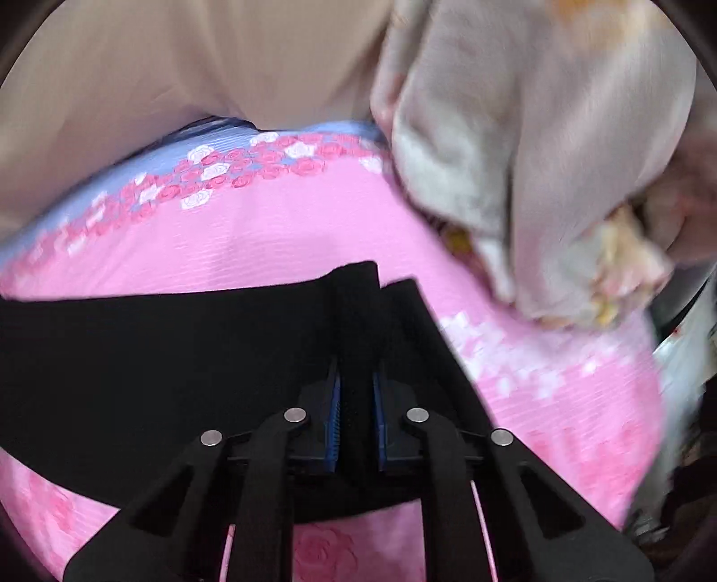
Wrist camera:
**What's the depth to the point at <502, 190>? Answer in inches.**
About 7.7 inches

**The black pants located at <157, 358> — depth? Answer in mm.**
About 148 millimeters

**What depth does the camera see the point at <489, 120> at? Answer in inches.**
About 6.7 inches

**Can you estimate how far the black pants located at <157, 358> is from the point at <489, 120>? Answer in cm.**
About 30.2 centimeters

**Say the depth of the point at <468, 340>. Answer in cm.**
About 18.1 centimeters

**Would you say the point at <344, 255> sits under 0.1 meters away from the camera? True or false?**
False

